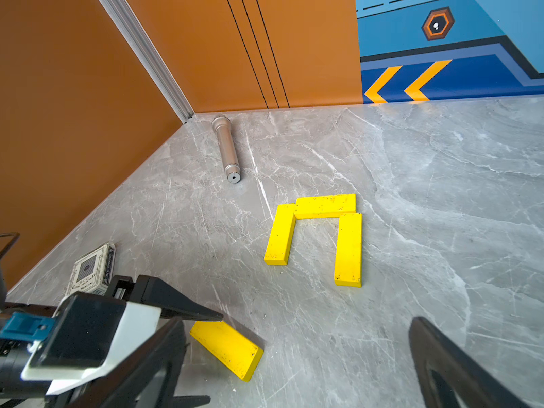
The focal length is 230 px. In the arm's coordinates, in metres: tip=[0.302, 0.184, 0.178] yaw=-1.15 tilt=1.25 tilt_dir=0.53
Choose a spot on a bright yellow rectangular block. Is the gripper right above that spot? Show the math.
Bright yellow rectangular block: pixel (350, 225)
Spot straight below the gripper: (350, 389)
Offset right in the image ~ 0.025 m
Offset up in the image ~ 0.157 m
Image right, in the arm's axes = (cos(yaw), sin(yaw)) = (cos(-1.15), sin(-1.15)) = (0.408, -0.913)
Image up, in the arm's axes = (-sin(yaw), cos(yaw)) = (0.913, 0.408)
Move = offset right * image right + offset up * image up = 0.025 * (0.408, -0.913) + 0.157 * (0.913, 0.408) = (0.154, 0.041) m
Target = tip + move = (0.302, 0.184) + (0.154, 0.041) = (0.456, 0.225) m
Distance to move = sqrt(0.154**2 + 0.041**2) = 0.159 m
Lined up (within 0.02 m)? 0.159 >= 0.02, so no
